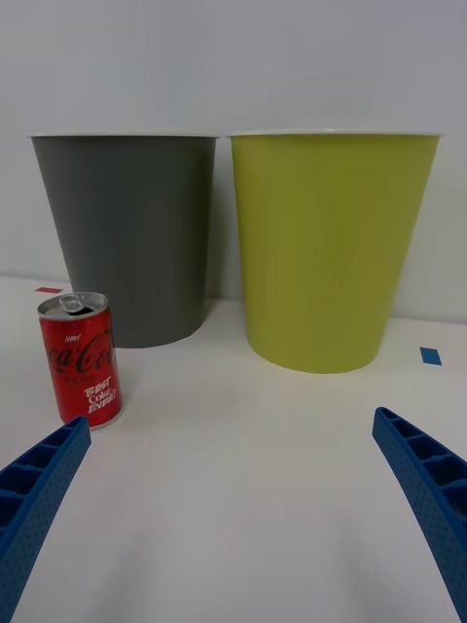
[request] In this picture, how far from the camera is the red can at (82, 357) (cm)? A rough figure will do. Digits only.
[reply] 28
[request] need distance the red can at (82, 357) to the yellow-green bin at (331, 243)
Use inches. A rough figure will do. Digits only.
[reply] 9
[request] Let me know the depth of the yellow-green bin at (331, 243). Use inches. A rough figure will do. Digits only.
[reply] 13
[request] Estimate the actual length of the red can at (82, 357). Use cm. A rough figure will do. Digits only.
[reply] 11
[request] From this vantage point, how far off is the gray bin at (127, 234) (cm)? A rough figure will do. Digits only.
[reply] 38
